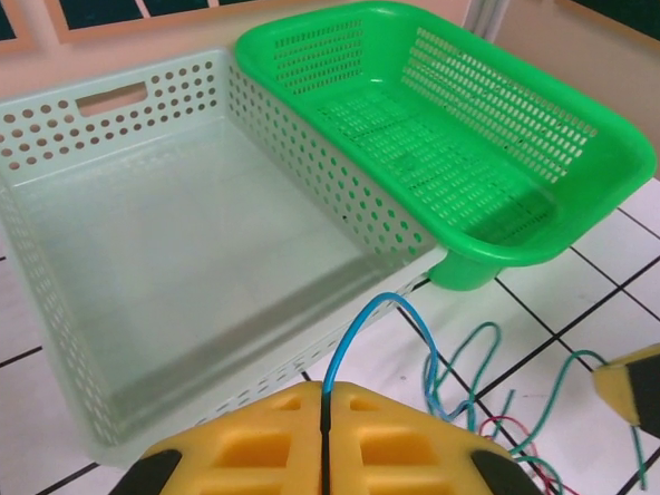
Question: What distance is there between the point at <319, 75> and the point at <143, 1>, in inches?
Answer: That's roughly 8.3 inches.

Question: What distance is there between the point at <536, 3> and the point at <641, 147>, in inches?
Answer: That's roughly 13.8 inches.

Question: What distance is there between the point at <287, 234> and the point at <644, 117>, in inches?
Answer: That's roughly 19.7 inches.

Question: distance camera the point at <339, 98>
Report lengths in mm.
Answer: The point at <339, 98> sits about 561 millimeters away.

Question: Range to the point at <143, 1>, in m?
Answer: Its depth is about 0.415 meters.

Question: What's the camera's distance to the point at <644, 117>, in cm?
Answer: Maybe 57.2 centimeters.

